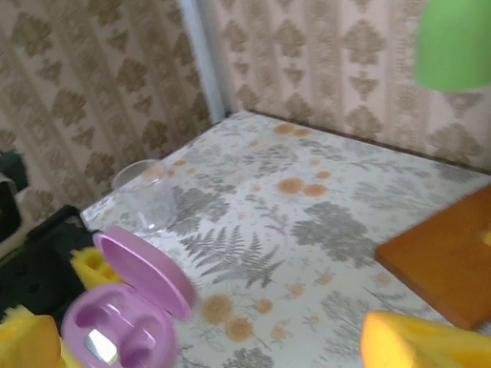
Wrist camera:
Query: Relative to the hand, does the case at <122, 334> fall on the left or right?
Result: Left.
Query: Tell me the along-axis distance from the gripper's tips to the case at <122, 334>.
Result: 5.5 centimetres.
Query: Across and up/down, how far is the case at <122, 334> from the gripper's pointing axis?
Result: 3.8 centimetres to the left, then 5.8 centimetres down.
